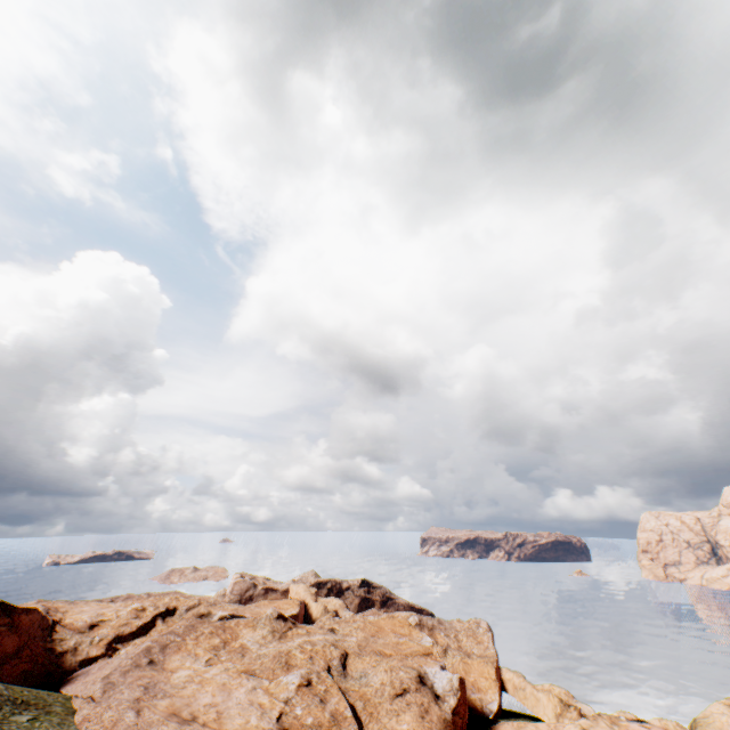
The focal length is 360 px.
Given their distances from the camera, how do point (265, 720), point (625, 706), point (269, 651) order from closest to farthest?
point (265, 720) → point (269, 651) → point (625, 706)

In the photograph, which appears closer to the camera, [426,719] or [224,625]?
[426,719]

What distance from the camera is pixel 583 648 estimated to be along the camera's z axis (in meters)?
77.1

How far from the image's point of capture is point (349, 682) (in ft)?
121

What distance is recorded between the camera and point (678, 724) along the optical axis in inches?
1735

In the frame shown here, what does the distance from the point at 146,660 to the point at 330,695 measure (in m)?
22.1

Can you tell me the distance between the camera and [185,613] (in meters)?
64.0

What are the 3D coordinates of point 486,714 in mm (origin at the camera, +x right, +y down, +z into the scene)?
(15871, 45676, 47688)

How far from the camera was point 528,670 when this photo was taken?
66312 mm

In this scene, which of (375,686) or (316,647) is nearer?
(375,686)

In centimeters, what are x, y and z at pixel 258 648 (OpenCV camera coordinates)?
(-1371, 3643, 4691)

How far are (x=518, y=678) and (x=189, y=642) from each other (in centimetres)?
4490

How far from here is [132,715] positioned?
27281mm

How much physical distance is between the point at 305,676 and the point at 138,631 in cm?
3677

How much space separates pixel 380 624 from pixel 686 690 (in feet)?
175

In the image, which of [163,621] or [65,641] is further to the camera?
[163,621]

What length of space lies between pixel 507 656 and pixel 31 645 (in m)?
77.4

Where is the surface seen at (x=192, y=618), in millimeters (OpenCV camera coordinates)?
(-26350, 38698, 55656)

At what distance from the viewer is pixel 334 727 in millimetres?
29344

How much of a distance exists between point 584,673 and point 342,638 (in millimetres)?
49153

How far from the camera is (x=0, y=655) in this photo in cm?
3841

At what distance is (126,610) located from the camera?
61.2 m

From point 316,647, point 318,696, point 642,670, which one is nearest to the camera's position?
point 318,696
